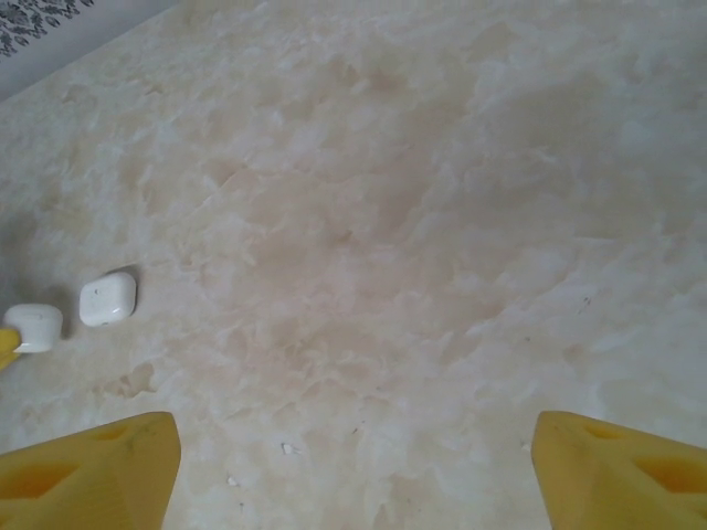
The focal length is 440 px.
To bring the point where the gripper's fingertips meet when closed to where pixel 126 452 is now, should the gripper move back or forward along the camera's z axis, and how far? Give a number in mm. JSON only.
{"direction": "back", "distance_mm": 19}

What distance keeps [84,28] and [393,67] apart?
434mm

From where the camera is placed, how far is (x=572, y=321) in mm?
246

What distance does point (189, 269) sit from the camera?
0.380 m

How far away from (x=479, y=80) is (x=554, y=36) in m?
0.055

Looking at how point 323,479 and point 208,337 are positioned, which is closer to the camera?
point 323,479

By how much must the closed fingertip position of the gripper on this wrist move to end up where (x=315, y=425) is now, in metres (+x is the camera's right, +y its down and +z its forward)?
(-0.027, 0.070, 0.201)

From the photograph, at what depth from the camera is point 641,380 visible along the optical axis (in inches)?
8.89

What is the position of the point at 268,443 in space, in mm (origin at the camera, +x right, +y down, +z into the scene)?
(-60, 122, 305)

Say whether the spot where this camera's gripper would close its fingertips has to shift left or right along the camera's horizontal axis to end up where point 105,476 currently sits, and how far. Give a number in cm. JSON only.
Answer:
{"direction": "left", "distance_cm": 4.0}

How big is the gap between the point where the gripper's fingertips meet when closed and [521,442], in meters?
0.185

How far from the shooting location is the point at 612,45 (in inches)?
10.96

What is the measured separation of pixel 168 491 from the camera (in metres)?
0.091

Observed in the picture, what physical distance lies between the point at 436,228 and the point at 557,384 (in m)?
0.122

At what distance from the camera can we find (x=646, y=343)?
0.229 metres

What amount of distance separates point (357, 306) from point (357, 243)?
0.047 m

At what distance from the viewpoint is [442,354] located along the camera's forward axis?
0.891 ft

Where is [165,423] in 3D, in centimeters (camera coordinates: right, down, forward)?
(-3.9, 3.2, 8.8)

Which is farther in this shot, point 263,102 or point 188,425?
point 263,102

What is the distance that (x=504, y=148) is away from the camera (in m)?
0.291

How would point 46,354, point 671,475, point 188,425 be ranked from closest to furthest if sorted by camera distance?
point 671,475 → point 188,425 → point 46,354

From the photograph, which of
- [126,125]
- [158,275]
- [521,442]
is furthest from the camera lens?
[126,125]

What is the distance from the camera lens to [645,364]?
0.744 ft

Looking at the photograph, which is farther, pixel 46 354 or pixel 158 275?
pixel 46 354

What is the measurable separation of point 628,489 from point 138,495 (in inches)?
3.20

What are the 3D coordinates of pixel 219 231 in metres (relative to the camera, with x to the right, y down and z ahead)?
(-0.117, -0.033, 0.377)
